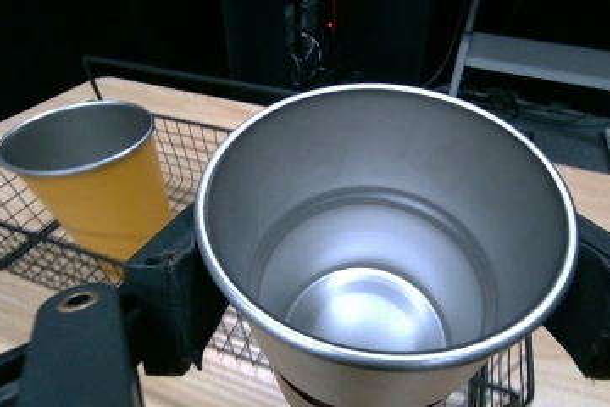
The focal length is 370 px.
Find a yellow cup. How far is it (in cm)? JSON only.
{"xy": [94, 182], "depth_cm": 20.9}
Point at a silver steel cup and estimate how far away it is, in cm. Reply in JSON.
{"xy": [383, 236], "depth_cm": 11.8}
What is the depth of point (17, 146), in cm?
22.6
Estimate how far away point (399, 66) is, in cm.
158.8
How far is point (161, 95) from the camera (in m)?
0.51
